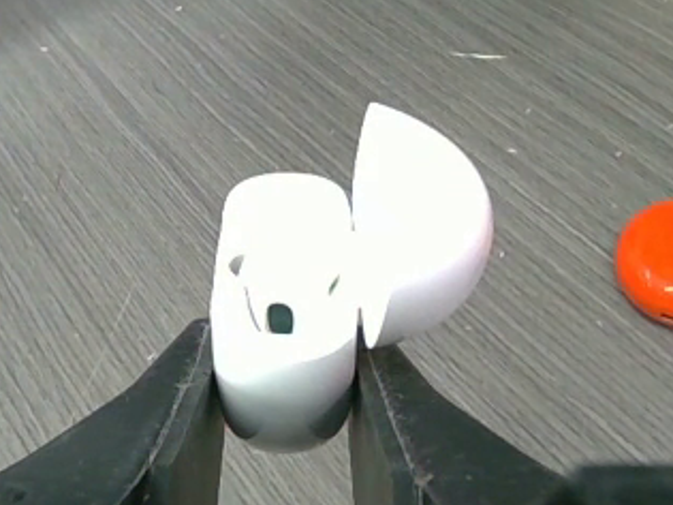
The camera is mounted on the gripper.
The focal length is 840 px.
[request] Could you work out the distance between the spot at pixel 28,315 and the spot at pixel 176,369?
Options: 23.0 centimetres | 10.8 centimetres
[reply] 23.0 centimetres
[request] camera to the spot at pixel 669,371 distance pls
Options: 28.6 centimetres | 45.9 centimetres
[reply] 28.6 centimetres
[request] need distance the spot at pixel 582,180 to the spot at pixel 182,26
Options: 21.5 centimetres | 12.1 centimetres
[reply] 21.5 centimetres
[request] What's the distance to the spot at pixel 28,315 from the camera position?
Options: 18.9 centimetres | 10.9 centimetres | 32.6 centimetres | 6.3 centimetres
[reply] 32.6 centimetres
[request] Next, the distance between the spot at pixel 139,97 and the spot at pixel 669,371.
Options: 25.9 centimetres | 12.3 centimetres
[reply] 25.9 centimetres
[request] How far away from the viewer does the spot at pixel 582,180 sit?
Options: 33.8 centimetres | 18.8 centimetres
[reply] 33.8 centimetres
[request] What distance is the spot at pixel 182,26 from the camera at?
Options: 135.0 centimetres | 240.4 centimetres | 42.5 centimetres | 75.8 centimetres
[reply] 42.5 centimetres
